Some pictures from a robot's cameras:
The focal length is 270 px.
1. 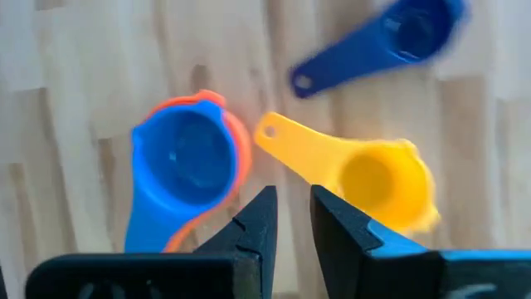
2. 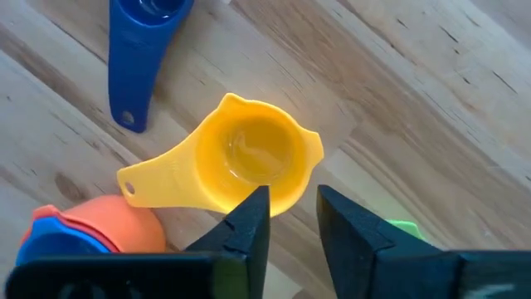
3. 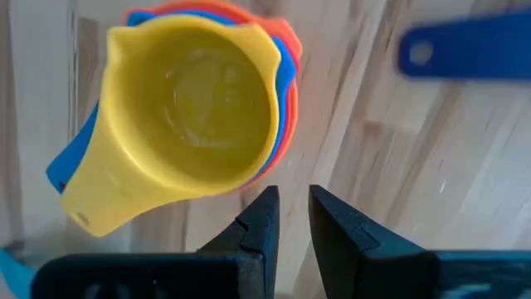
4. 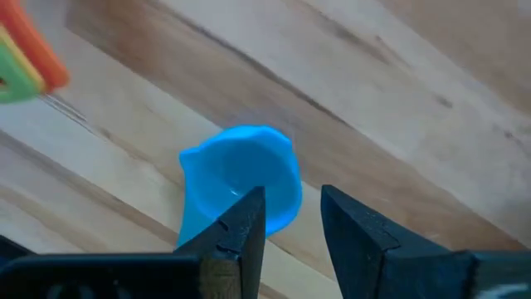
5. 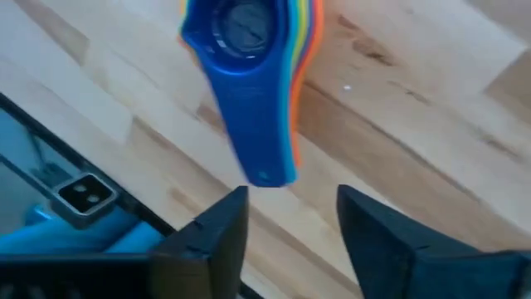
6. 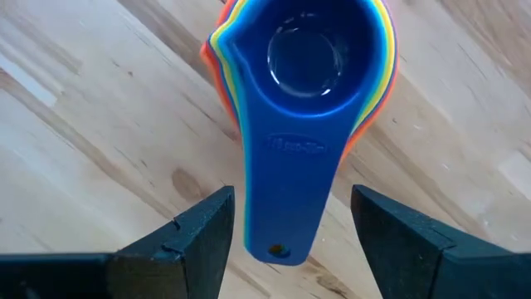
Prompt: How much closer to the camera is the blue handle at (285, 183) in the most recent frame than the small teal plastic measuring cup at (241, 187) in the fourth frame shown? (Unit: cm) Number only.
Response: 2.6

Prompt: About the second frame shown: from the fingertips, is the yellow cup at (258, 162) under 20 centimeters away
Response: yes

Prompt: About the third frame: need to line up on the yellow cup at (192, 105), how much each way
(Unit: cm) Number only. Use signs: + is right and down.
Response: [-5.0, -3.0]

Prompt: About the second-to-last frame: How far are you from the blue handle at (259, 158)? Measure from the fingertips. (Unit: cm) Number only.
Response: 6.4

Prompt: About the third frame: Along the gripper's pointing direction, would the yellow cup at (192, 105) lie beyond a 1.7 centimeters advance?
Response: yes

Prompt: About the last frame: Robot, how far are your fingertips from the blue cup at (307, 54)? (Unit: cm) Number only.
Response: 6.1

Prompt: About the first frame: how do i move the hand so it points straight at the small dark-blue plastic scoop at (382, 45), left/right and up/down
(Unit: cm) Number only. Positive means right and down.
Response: [7.2, -5.9]

